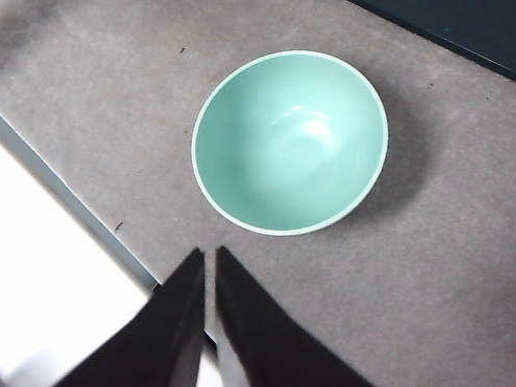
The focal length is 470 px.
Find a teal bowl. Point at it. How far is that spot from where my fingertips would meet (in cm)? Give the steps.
Where the fingertips would meet: pixel (211, 263), depth ≈ 12.3 cm
Teal bowl: pixel (291, 132), depth ≈ 34.3 cm
Forward = object depth - fingertip depth = 34.3 - 12.3 = 22.0 cm
Right of the fingertips ≈ 6.0 cm
Down from the fingertips ≈ -4.2 cm
Total distance = √(forward² + right² + down²) = √(22.0² + 6.0² + (-4.2)²) = 23.2 cm
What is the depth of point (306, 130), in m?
0.340
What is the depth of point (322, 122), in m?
0.335
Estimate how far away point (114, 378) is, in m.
0.069
